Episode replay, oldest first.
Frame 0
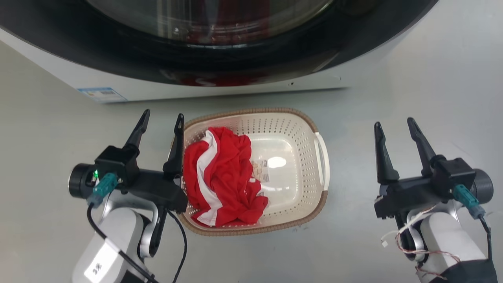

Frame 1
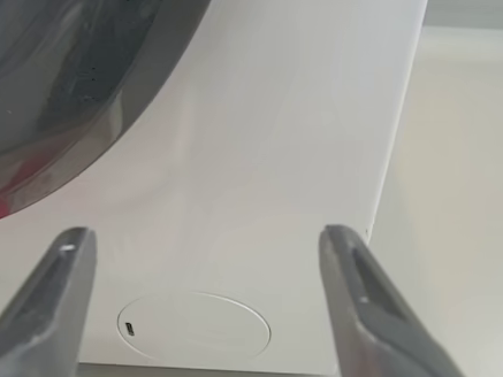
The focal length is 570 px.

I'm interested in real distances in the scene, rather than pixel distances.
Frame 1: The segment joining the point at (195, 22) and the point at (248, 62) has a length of 3.9 centimetres.
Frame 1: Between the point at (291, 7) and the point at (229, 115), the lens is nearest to the point at (291, 7).
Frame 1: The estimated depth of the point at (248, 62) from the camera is 25.2 centimetres.
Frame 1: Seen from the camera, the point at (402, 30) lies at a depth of 24.2 centimetres.
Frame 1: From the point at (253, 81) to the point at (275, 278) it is 14.3 centimetres.
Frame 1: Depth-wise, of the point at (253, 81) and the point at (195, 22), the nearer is the point at (195, 22).
